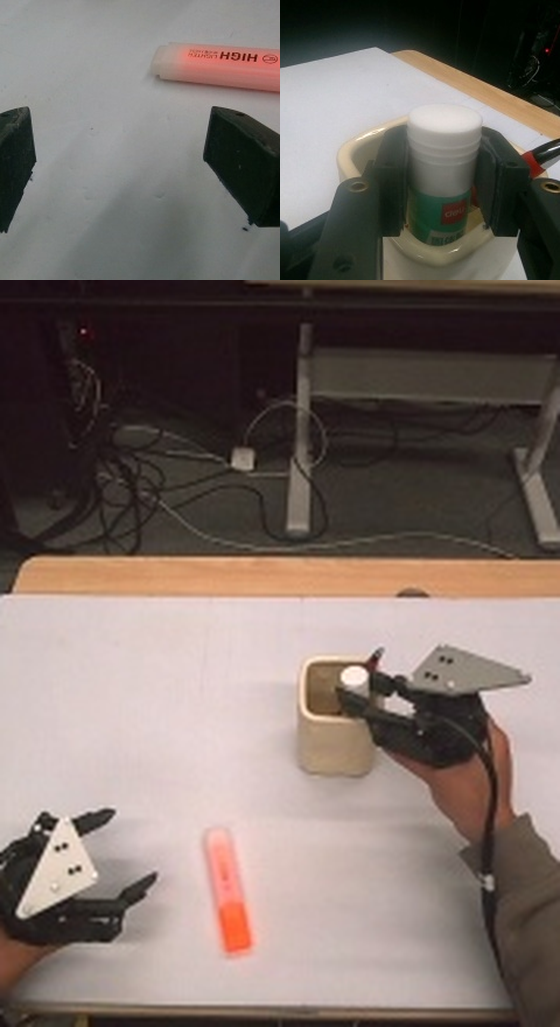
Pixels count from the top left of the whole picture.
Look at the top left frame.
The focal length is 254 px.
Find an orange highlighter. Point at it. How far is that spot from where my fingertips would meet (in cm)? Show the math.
Where the fingertips would meet: at (118, 129), depth ~ 10.8 cm
Orange highlighter: at (257, 65), depth ~ 13.5 cm
Forward = object depth - fingertip depth = 13.5 - 10.8 = 2.7 cm
Right of the fingertips ~ 7.5 cm
Down from the fingertips ~ -3.5 cm
Straight-line distance = sqrt(forward**2 + right**2 + down**2) = sqrt(2.7**2 + 7.5**2 + (-3.5)**2) = 8.7 cm
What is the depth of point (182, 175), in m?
0.12
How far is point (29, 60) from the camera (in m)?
0.22
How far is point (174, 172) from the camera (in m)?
0.13
